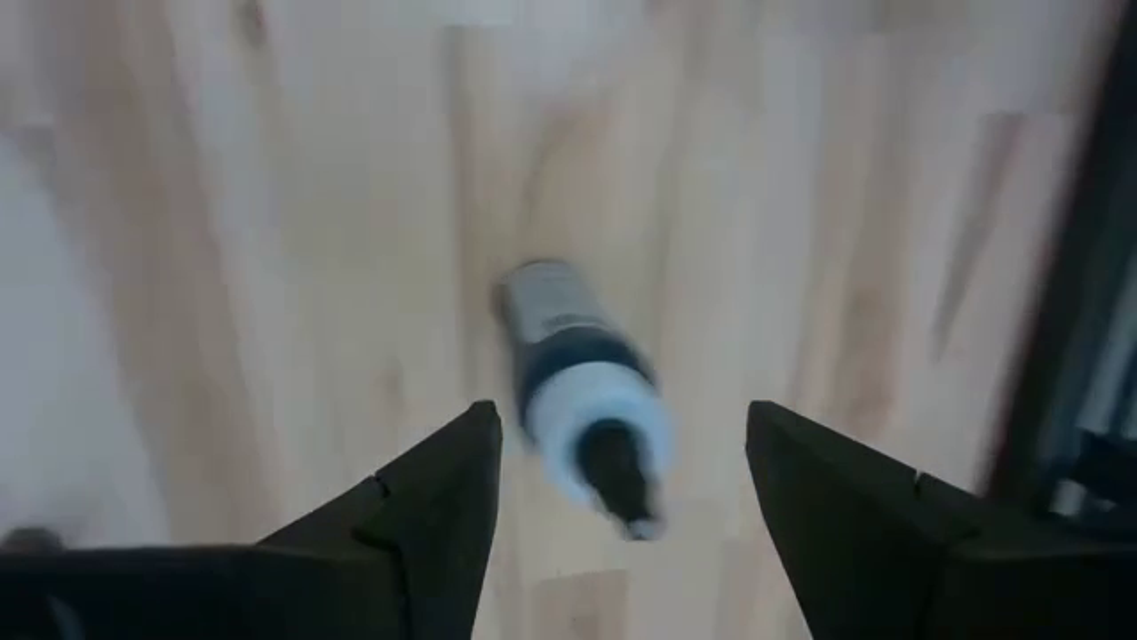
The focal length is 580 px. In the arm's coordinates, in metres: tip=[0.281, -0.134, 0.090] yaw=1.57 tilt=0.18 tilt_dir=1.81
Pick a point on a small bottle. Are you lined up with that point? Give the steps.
Small bottle: pixel (590, 408)
Spot straight below the gripper: (619, 412)
Offset right in the picture ≈ -0.006 m
Offset up in the picture ≈ 0.001 m
Picture right, in the arm's axes = (cos(yaw), sin(yaw)) = (cos(1.57), sin(1.57)) = (0.001, 1.000)
Picture up, in the arm's axes = (-sin(yaw), cos(yaw)) = (-1.000, 0.001)
Move = offset right * picture right + offset up * picture up = -0.006 * (0.001, 1.000) + 0.001 * (-1.000, 0.001) = (-0.001, -0.006) m
Target = tip + move = (0.281, -0.134) + (-0.001, -0.006) = (0.280, -0.140) m
Distance to move = sqrt((-0.001)^2 + (-0.006)^2) = 0.006 m
Lined up (within 0.02 m)? 0.006 < 0.02, so yes
